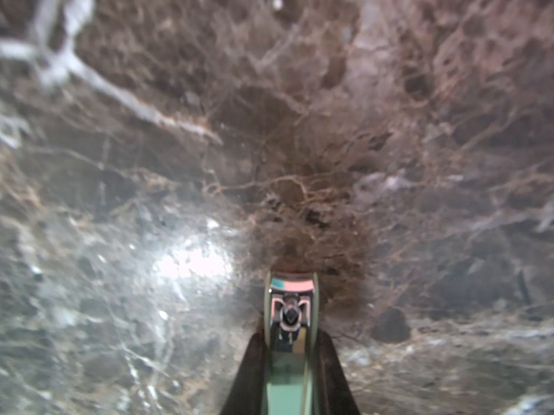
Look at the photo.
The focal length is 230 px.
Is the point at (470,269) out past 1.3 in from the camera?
yep
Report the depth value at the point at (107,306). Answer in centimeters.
9.8 cm or so.
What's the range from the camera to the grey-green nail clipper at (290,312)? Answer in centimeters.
About 8.4 cm.
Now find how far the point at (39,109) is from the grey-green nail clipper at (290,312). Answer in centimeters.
They're about 10.0 cm apart.
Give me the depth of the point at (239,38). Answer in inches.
Approximately 2.6 in.
